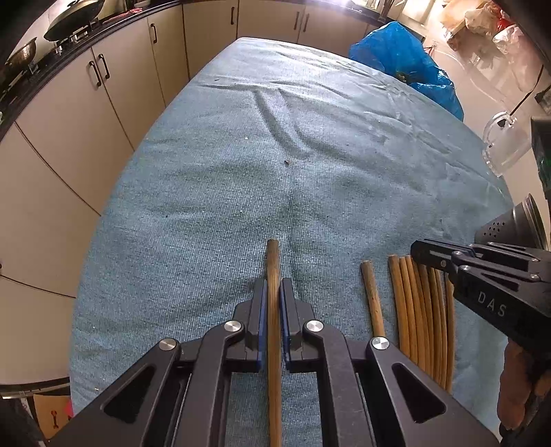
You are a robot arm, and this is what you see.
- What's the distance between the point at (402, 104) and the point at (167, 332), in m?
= 0.423
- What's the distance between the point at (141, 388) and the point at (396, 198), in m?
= 0.221
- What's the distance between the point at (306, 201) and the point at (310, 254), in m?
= 0.041
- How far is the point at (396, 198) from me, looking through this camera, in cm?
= 17.3
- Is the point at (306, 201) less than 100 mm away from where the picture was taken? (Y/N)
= N
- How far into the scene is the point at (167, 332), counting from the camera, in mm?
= 107
